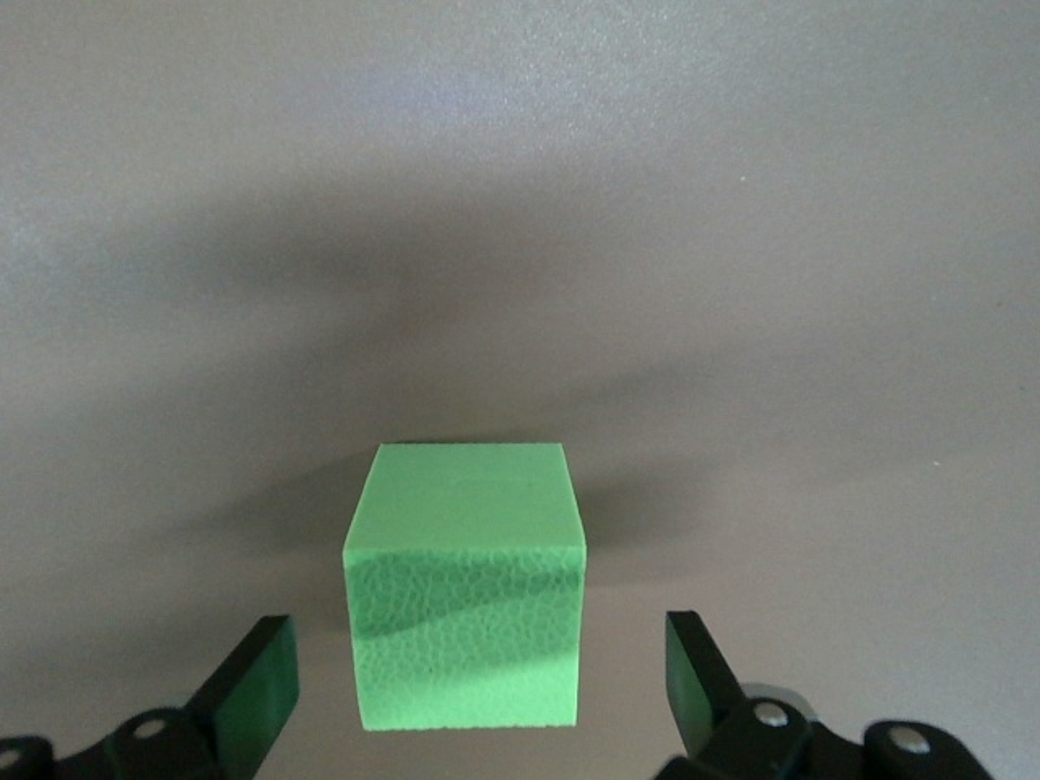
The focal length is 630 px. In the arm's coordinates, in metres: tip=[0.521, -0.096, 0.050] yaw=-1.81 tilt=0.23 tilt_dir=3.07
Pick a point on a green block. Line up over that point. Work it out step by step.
Green block: pixel (467, 585)
Going straight down, the gripper lands at: (482, 621)
Error right in the image ≈ -0.004 m
Error up in the image ≈ 0.011 m
Image right, in the arm's axes = (cos(yaw), sin(yaw)) = (cos(-1.81), sin(-1.81)) = (-0.237, -0.972)
Image up, in the arm's axes = (-sin(yaw), cos(yaw)) = (0.972, -0.237)
Move = error right × image right + error up × image up = -0.004 × (-0.237, -0.972) + 0.011 × (0.972, -0.237) = (0.012, 0.001) m
New position = tip + move = (0.521, -0.096) + (0.012, 0.001) = (0.533, -0.095) m
Length of the move = √(0.012² + 0.001²) = 0.012 m
Lined up to begin with (within 0.02 m)? 0.012 < 0.02, so yes
